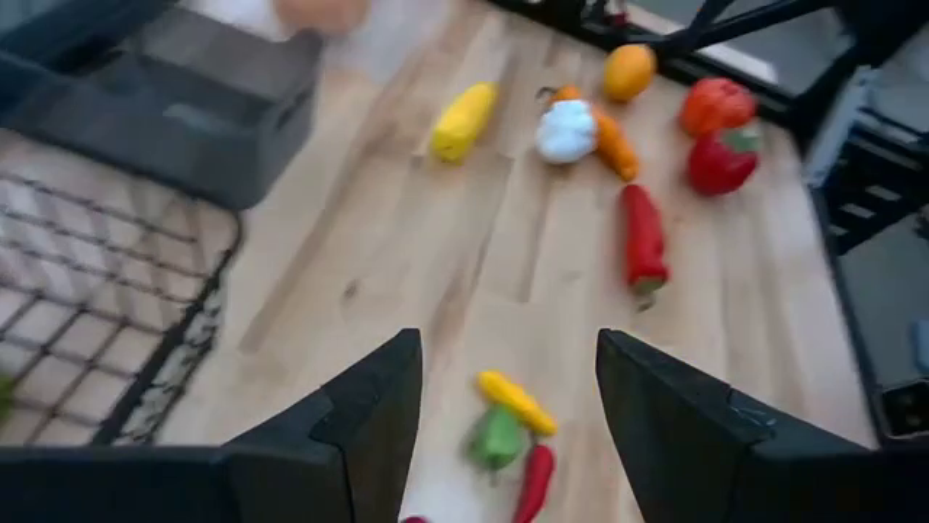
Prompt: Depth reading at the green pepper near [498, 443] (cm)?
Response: 27.6 cm

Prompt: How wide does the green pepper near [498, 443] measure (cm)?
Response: 3.6 cm

